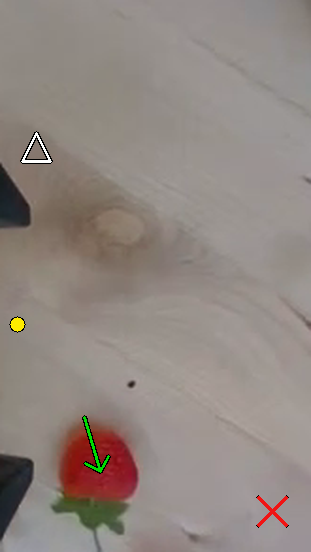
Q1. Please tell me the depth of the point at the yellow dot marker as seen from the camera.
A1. 203mm

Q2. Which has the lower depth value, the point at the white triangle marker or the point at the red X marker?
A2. the point at the white triangle marker

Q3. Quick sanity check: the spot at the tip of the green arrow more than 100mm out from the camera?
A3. yes

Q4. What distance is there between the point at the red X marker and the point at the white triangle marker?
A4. 154mm

